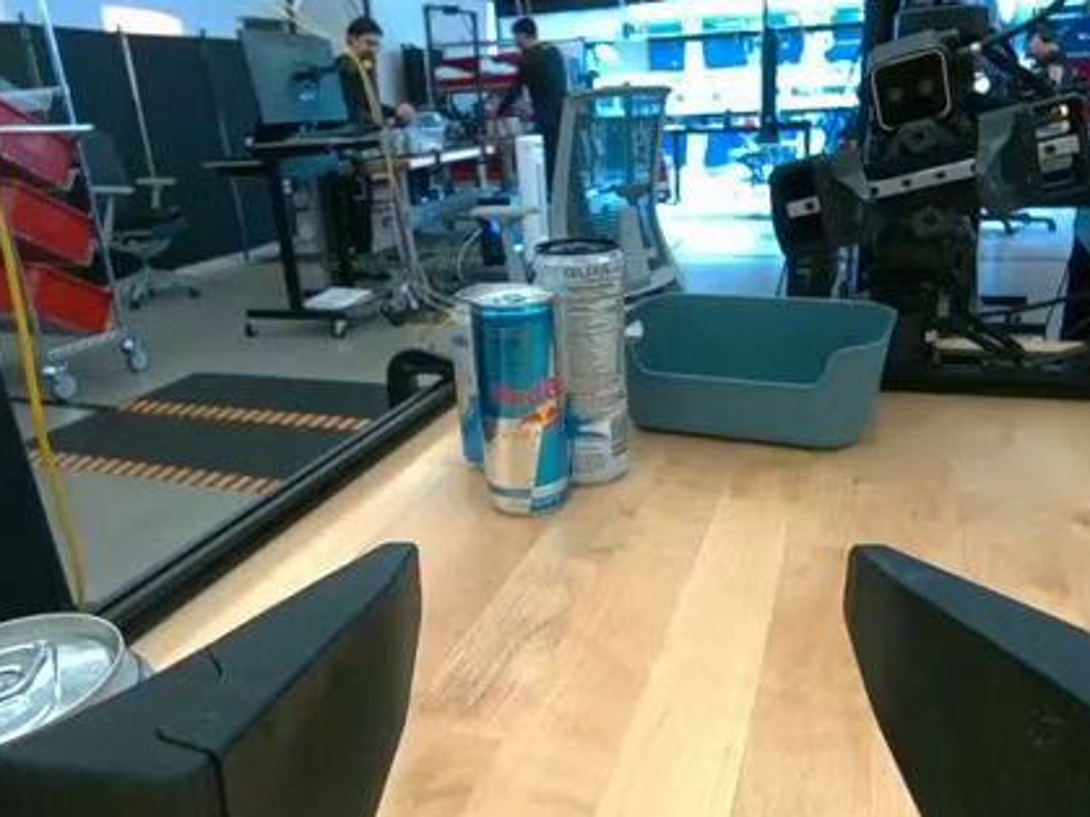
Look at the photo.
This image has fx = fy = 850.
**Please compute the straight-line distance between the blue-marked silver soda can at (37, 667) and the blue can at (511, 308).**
36.0 cm

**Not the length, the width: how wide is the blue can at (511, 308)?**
5.3 cm

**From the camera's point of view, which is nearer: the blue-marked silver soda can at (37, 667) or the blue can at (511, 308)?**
The blue-marked silver soda can

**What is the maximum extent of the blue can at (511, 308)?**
15.2 cm

